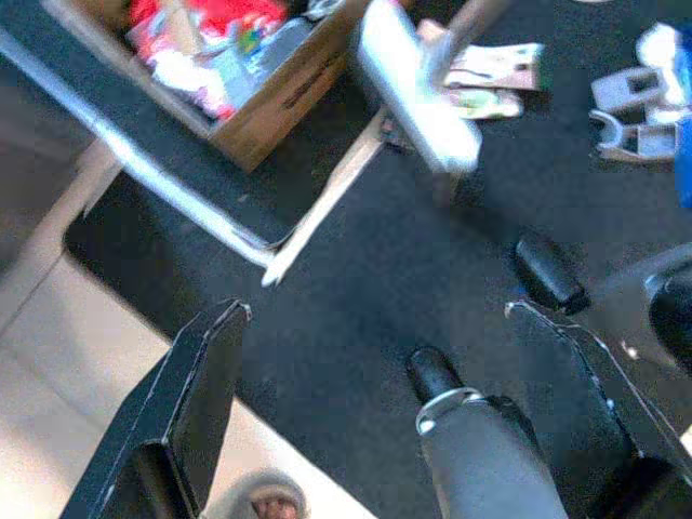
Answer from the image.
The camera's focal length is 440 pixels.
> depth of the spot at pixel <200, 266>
approx. 65.9 cm
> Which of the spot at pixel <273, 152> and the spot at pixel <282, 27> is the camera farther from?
the spot at pixel <273, 152>
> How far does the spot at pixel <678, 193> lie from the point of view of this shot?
approx. 61.7 cm
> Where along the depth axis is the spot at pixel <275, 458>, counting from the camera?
approx. 65.3 cm
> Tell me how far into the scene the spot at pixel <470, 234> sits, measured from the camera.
approx. 63.6 cm
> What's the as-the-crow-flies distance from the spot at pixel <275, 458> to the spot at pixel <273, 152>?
approx. 45.7 cm
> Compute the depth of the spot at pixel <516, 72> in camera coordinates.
approx. 60.0 cm
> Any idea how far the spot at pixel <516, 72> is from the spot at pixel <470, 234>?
approx. 23.0 cm
